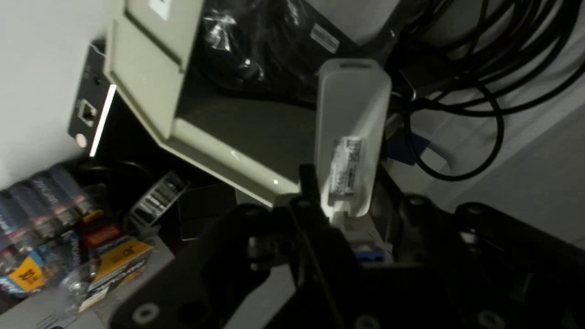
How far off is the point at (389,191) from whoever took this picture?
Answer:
5.5 inches or so.
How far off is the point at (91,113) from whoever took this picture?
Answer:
9.3 inches or so.
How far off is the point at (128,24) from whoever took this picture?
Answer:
6.7 inches or so.
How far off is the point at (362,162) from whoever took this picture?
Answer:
5.9 inches or so.
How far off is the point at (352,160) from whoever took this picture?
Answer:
5.9 inches or so.
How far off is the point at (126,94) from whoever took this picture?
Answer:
7.7 inches or so.
